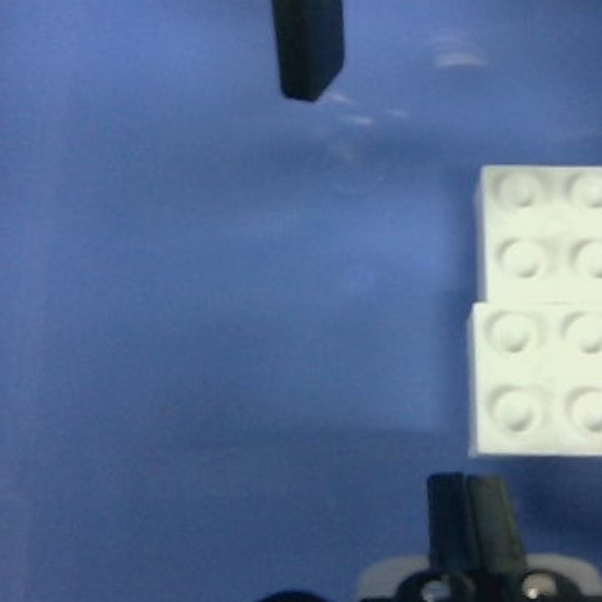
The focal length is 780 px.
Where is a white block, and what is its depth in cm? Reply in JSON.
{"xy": [547, 363], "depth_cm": 16.4}
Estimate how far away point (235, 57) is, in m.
0.207
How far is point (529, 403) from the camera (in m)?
0.161
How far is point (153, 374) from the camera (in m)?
0.182
